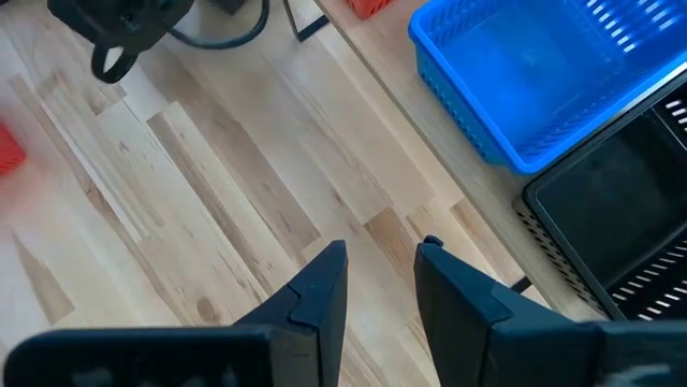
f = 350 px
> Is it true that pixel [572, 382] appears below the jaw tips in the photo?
yes
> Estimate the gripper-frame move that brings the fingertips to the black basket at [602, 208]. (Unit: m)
right by 0.177, down by 0.043, forward by 0.140
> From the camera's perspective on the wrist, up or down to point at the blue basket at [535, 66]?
up
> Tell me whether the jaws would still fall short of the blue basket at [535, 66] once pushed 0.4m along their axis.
no
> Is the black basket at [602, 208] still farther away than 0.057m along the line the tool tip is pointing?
yes
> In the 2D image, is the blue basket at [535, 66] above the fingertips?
yes
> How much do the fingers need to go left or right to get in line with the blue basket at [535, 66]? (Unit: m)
right by 0.128
